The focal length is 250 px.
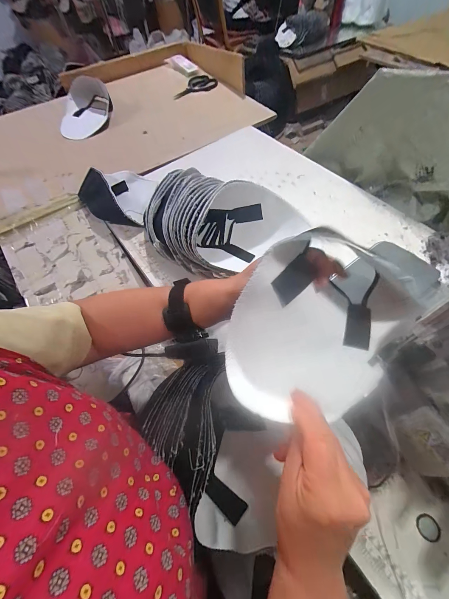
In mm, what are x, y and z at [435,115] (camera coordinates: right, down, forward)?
(402, -350, 472)

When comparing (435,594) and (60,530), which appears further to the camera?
(435,594)

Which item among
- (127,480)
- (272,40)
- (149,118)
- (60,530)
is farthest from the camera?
(272,40)

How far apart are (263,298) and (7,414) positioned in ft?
0.798

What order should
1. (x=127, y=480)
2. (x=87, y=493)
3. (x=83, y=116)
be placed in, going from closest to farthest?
(x=87, y=493) → (x=127, y=480) → (x=83, y=116)

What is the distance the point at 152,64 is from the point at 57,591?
1286 millimetres

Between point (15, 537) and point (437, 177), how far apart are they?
0.747m

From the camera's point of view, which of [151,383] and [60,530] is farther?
[151,383]

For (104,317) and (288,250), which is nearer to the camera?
(288,250)

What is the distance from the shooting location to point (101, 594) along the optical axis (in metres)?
0.163

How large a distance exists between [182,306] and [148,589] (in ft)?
0.801

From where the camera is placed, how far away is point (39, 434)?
0.202 metres

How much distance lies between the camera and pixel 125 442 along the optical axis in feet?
0.832

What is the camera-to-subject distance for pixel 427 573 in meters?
0.277

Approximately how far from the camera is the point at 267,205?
490mm

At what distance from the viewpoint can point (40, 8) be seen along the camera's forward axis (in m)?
1.466

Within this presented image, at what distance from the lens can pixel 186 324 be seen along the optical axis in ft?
1.084

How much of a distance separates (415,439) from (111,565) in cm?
31.4

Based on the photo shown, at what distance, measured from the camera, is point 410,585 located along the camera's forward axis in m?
0.275

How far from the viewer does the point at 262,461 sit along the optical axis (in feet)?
1.069

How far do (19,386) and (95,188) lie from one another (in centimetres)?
53.3

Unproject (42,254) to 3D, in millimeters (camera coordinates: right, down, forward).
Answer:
(-413, -101, 561)

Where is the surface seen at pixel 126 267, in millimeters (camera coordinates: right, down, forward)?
(-218, -71, 554)
